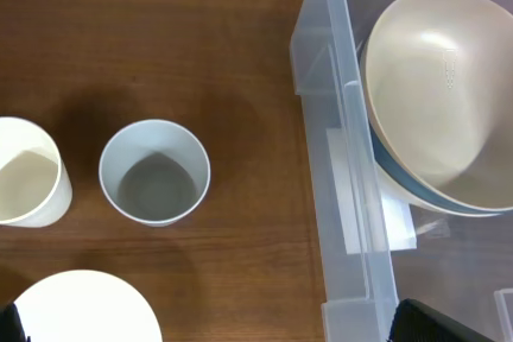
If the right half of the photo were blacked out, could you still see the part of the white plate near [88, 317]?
yes
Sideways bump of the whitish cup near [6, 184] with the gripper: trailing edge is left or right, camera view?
right
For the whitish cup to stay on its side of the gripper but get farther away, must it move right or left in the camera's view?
left
